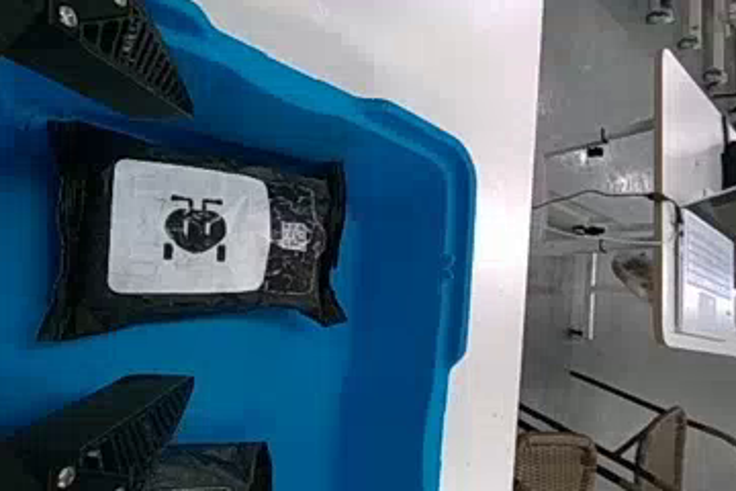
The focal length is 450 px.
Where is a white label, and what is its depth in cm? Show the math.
Position in the image: (191, 213)
Edges: (110, 225), (271, 235)
Size in pixels = √((271 - 110)² + (235 - 225)²) = 161 px
Physical size ≈ 7.0 cm
Depth = focal length × physical size / size in pixels = 450 × 7.0 / 161 = 19.6 cm
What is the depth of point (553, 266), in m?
1.903
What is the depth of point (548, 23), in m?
2.000
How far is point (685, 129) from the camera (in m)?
0.933
